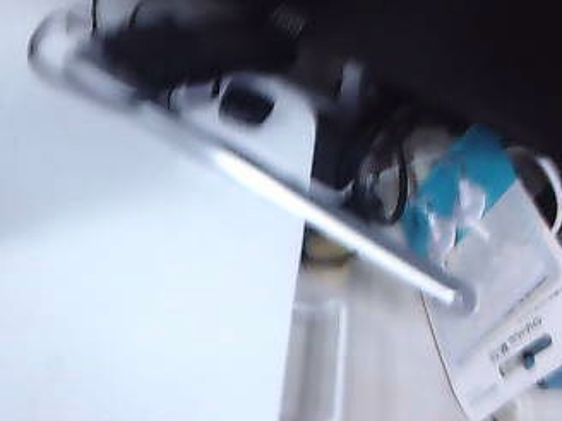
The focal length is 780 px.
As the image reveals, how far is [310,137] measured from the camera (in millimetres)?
557

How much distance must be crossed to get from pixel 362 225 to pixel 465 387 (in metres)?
0.112

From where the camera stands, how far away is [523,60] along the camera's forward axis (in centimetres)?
43.8

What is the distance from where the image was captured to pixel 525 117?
0.453 m

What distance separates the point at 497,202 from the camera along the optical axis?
0.507 meters

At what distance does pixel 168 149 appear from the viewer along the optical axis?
514 mm

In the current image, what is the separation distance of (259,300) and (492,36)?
0.195 m

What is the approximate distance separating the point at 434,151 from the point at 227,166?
173mm

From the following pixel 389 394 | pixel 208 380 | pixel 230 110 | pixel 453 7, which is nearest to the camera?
pixel 208 380

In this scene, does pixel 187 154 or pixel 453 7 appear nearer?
pixel 453 7

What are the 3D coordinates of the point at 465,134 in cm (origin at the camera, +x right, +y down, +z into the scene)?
(12.8, -5.4, 55.7)

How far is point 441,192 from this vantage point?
55.8 centimetres

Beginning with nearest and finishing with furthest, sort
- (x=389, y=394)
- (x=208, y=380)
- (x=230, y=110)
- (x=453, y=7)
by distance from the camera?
(x=208, y=380), (x=453, y=7), (x=389, y=394), (x=230, y=110)

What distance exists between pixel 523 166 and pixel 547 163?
0.042 metres

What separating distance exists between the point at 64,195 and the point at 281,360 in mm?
162

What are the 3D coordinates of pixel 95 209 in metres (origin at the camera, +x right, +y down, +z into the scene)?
(-0.110, 0.000, 0.458)

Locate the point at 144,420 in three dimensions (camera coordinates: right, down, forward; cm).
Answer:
(-6.3, 9.7, 36.8)

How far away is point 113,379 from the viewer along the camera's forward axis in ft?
1.243

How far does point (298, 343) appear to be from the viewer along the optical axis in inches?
19.09

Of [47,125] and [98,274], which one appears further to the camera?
[47,125]

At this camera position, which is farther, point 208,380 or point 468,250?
point 468,250

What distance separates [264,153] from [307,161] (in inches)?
1.19

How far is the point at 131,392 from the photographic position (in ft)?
1.233
